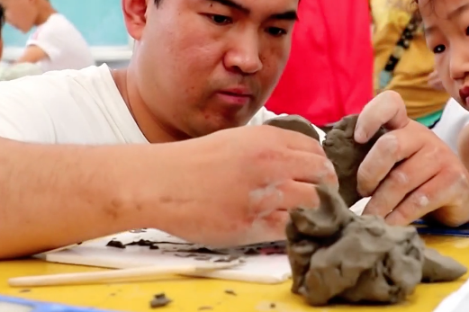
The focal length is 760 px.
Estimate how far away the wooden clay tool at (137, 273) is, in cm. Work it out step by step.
Edge pixels: (8, 285), (238, 264)
Real span across the line of sight ≈ 21.2 cm
Apparent span = √((238 - 8)² + (285 - 264)²) = 231 px
Depth = focal length × real span / apparent span = 760 × 21.2 / 231 = 69.7 cm
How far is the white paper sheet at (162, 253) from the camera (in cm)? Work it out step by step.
Edge pixels: (43, 253), (290, 277)
Real span across the line of sight ≈ 26.2 cm
Apparent span = √((290 - 43)² + (277 - 253)²) = 248 px
Depth = focal length × real span / apparent span = 760 × 26.2 / 248 = 80.3 cm
